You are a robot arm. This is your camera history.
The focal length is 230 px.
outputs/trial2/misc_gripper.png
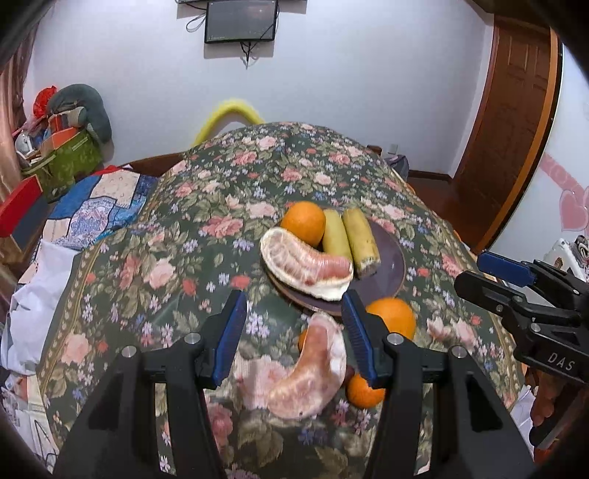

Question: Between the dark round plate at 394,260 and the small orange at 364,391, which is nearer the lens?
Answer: the small orange

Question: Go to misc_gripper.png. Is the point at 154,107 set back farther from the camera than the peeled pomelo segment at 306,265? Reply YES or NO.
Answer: YES

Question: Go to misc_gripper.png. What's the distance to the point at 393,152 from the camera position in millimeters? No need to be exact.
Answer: 1700 millimeters

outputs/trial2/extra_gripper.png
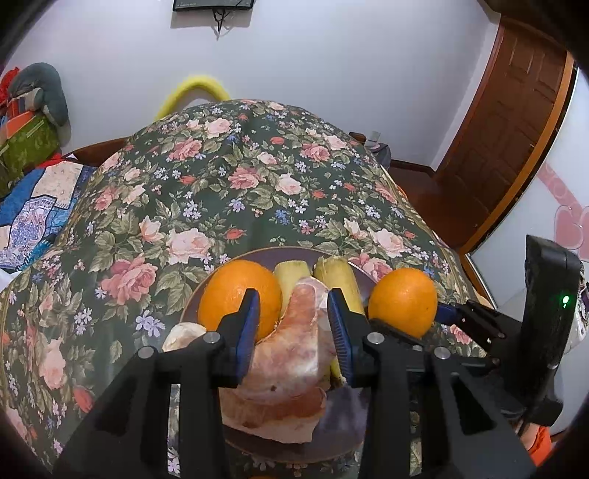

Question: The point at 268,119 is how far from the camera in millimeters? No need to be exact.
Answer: 440 millimeters

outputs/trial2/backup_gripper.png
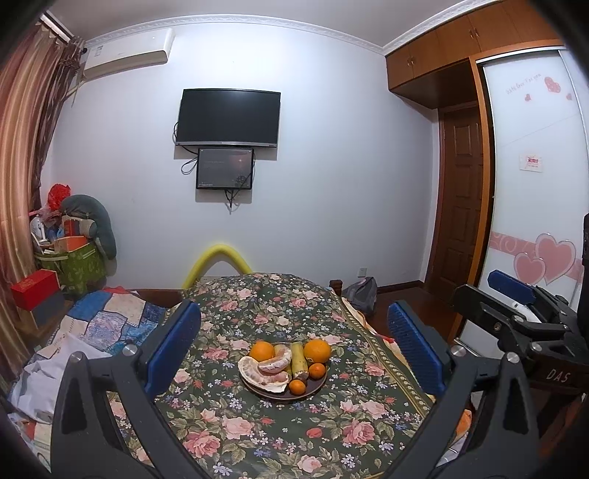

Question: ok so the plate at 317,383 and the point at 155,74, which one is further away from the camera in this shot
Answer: the point at 155,74

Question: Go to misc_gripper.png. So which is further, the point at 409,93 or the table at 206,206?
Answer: the point at 409,93

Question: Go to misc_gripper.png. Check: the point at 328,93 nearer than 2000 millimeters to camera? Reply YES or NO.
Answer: YES

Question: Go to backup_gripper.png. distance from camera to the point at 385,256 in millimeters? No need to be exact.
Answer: 2114 millimeters

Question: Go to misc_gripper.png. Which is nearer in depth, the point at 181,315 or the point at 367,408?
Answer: the point at 367,408

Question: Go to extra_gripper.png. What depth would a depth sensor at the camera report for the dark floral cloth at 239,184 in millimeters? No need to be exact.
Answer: 314 millimeters

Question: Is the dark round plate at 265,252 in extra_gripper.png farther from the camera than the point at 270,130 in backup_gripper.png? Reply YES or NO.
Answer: NO

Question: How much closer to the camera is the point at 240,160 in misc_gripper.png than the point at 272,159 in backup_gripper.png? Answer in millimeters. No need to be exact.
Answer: 1070 millimeters

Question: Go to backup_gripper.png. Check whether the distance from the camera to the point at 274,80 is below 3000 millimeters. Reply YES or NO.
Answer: YES

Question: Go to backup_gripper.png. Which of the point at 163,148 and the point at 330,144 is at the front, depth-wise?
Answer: the point at 163,148

